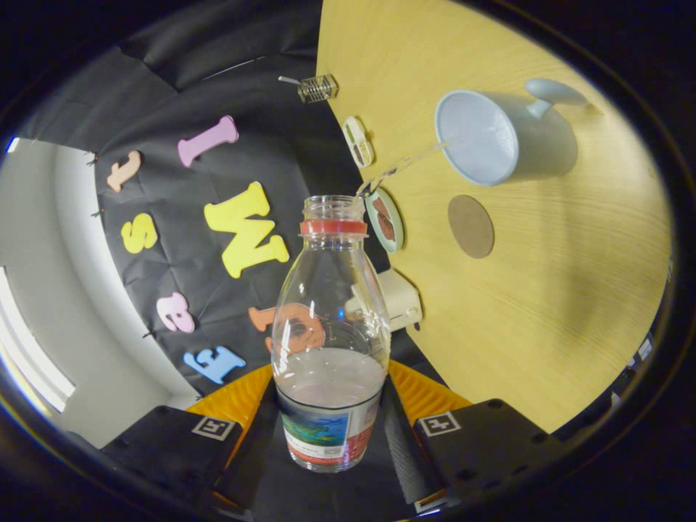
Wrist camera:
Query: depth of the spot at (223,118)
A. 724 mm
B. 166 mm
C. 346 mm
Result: A
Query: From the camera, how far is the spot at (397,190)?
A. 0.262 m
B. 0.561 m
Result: B
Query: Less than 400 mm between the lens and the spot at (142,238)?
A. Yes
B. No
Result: B
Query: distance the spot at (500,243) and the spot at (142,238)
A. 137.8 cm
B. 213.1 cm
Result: A
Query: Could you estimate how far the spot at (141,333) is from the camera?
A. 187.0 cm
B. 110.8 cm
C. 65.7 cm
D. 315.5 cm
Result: B
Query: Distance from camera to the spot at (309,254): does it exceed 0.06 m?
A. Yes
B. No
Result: A
